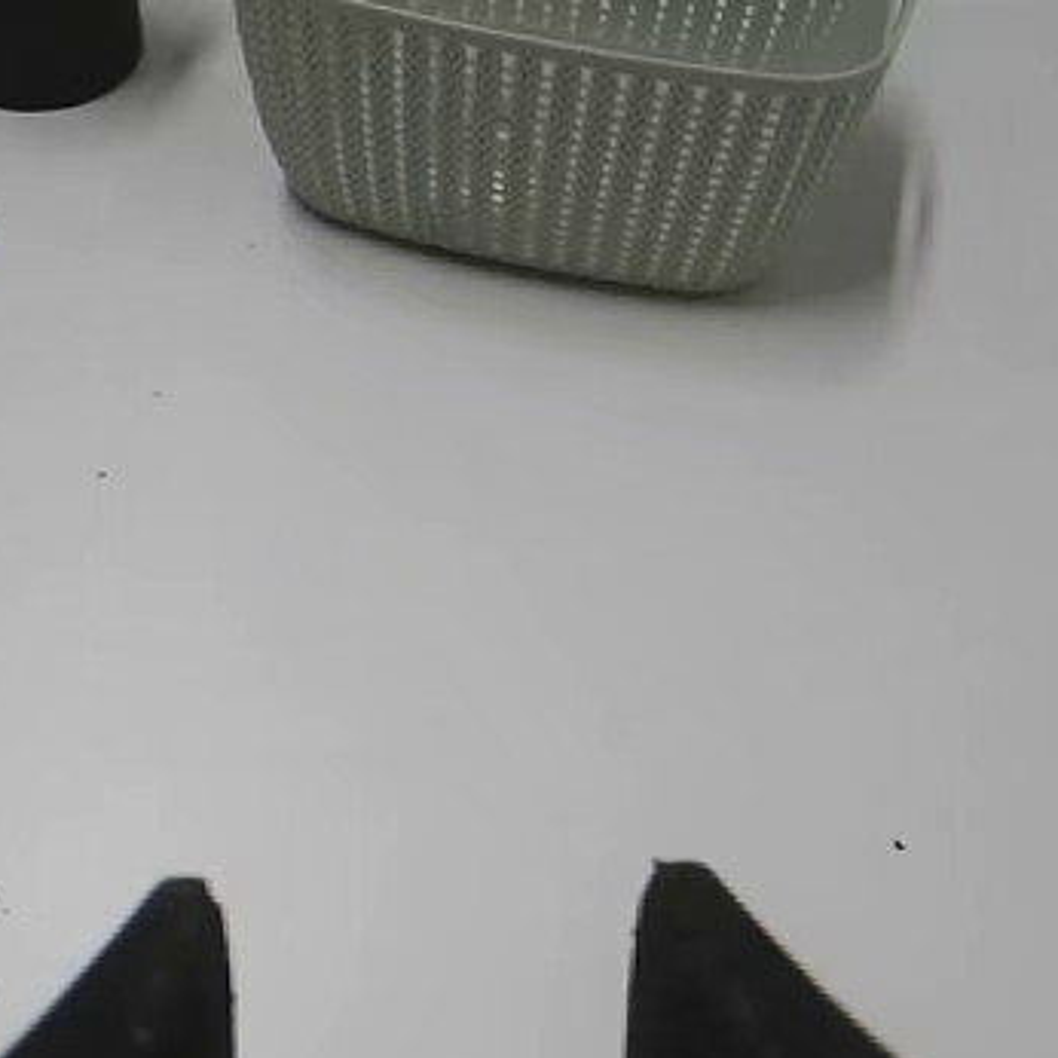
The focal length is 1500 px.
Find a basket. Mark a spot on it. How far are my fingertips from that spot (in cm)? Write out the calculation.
Where the fingertips would meet: at (438, 994), depth ≈ 12.1 cm
Basket: at (606, 139), depth ≈ 43.7 cm
Forward = object depth - fingertip depth = 43.7 - 12.1 = 31.6 cm
Right of the fingertips ≈ 4.6 cm
Down from the fingertips ≈ -18.2 cm
Total distance = √(forward² + right² + down²) = √(31.6² + 4.6² + (-18.2)²) = 36.8 cm
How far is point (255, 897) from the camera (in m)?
0.360
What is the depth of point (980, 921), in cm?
36.6
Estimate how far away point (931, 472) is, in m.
0.452
